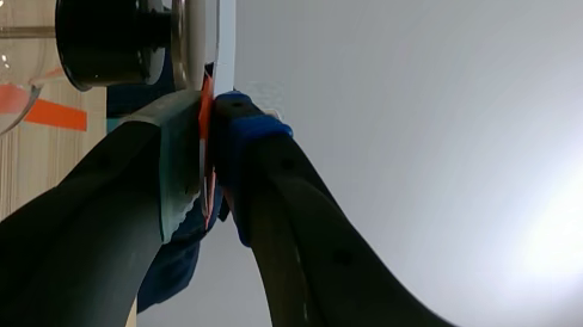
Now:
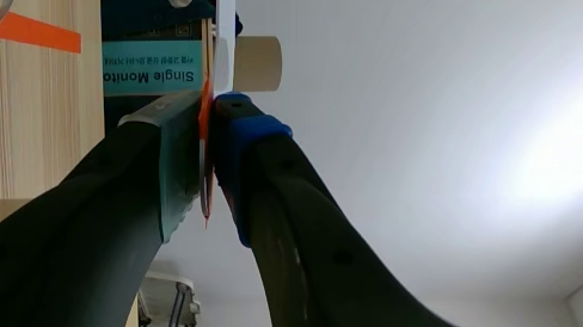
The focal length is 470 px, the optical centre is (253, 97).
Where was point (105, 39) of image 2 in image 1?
[110, 118]
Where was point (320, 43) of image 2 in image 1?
[317, 117]
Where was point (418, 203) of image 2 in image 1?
[422, 280]
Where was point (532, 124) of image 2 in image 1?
[531, 197]
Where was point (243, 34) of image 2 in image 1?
hidden
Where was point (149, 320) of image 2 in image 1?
out of view
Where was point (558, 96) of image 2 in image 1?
[555, 168]
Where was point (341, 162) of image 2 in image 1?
hidden
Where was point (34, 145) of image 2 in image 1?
hidden
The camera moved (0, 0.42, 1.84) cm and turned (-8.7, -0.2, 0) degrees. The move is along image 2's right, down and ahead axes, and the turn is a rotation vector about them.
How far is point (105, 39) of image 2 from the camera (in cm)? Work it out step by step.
Same point in image 1: (110, 118)
Lens distortion: small
Without the rotation = (110, 118) rotated by (8.7, 0.2, 0) degrees = (111, 46)
Parallax in y = 46 - 39 = 7 px, too small to triangulate
Estimated depth ≈ 56.4 cm
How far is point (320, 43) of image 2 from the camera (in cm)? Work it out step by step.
Same point in image 1: (317, 117)
Lens distortion: small
Without the rotation = (317, 117) rotated by (8.7, 0.2, 0) degrees = (319, 45)
Parallax in y = 45 - 43 = 2 px, too small to triangulate
Estimated depth ≈ 116.7 cm
